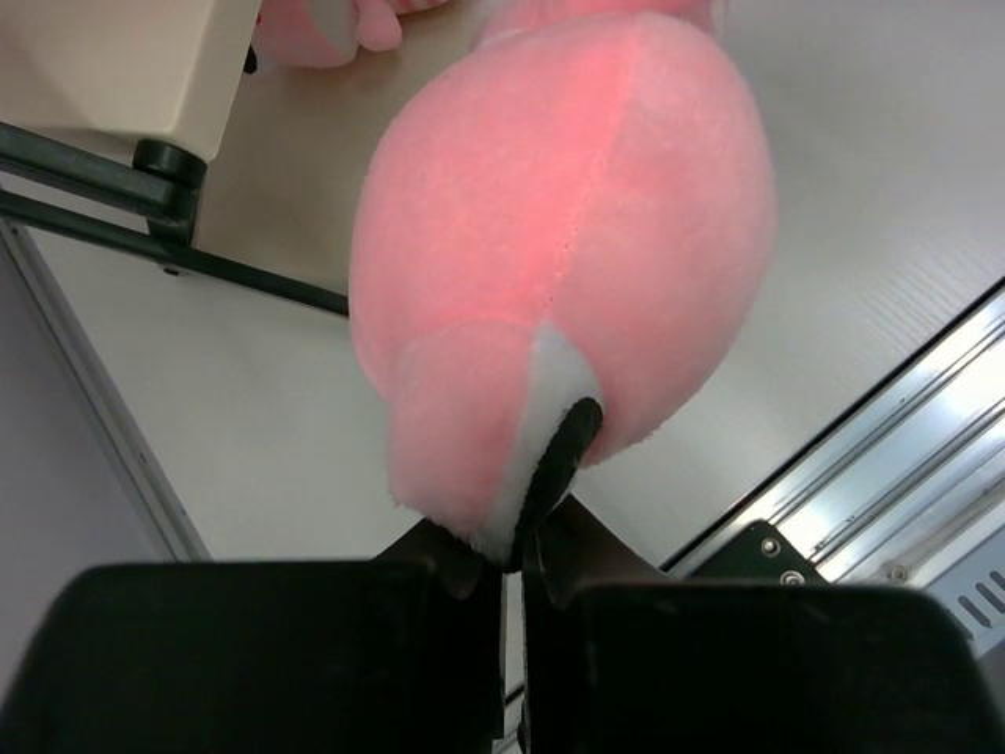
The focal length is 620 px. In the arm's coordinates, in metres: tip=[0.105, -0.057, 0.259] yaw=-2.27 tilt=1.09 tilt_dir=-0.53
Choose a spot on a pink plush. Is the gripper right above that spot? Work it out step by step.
Pink plush: pixel (562, 242)
Going straight down, the gripper lands at: (514, 456)
Error right in the picture ≈ 0.027 m
Error up in the picture ≈ 0.029 m
Picture right, in the arm's axes = (cos(yaw), sin(yaw)) = (cos(-2.27), sin(-2.27)) = (-0.644, -0.765)
Picture up, in the arm's axes = (-sin(yaw), cos(yaw)) = (0.765, -0.644)
Move = error right × picture right + error up × picture up = 0.027 × (-0.644, -0.765) + 0.029 × (0.765, -0.644) = (0.005, -0.039) m
Goal = tip + move = (0.105, -0.057) + (0.005, -0.039) = (0.110, -0.096) m
Distance to move = √(0.005² + (-0.039)²) = 0.039 m
Lined up (within 0.02 m)? 0.039 ≥ 0.02, so no
